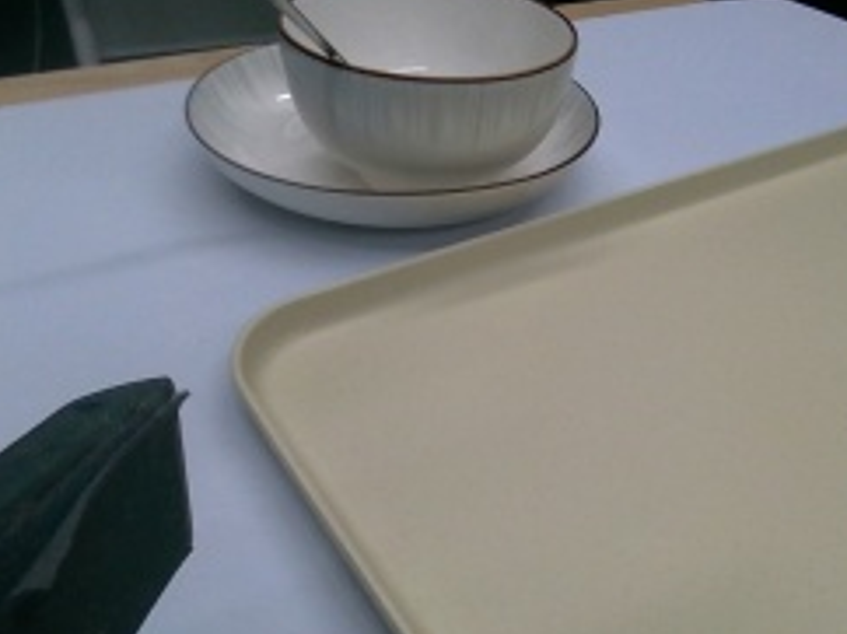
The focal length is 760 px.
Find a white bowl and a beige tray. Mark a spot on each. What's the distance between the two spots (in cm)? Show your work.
White bowl: at (439, 103), depth ≈ 25.9 cm
Beige tray: at (575, 411), depth ≈ 24.0 cm
Difference across the image ≈ 11.3 cm
Depth difference = 25.9 − 24.0 = 1.9 cm
Total distance = √(difference across the image² + depth difference²) = √(11.3² + 1.9²) = 11.5 cm
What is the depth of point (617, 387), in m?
0.249
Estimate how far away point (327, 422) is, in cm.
22.9
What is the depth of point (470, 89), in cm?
25.8
